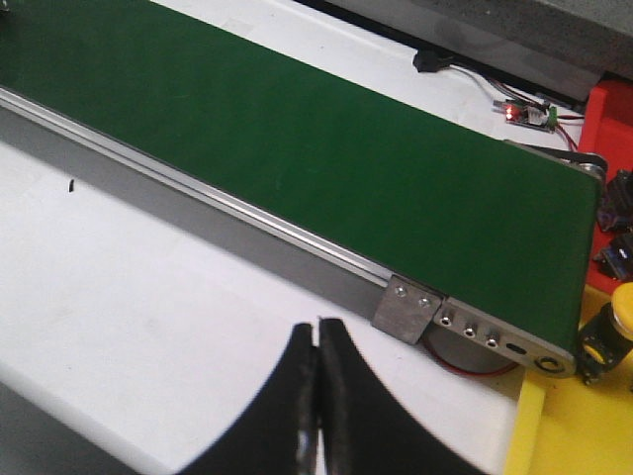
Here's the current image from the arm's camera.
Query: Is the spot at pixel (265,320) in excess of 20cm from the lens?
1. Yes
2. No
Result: 1
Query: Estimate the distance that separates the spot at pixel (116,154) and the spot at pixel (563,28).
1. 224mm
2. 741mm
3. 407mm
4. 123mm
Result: 3
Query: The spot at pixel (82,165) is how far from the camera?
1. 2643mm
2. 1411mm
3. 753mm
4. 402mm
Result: 4
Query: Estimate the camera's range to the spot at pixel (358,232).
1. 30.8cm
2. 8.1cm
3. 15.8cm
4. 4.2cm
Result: 1
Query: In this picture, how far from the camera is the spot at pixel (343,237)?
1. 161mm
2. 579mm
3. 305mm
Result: 3
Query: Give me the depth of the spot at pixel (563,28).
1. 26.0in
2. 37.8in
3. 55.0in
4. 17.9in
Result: 4
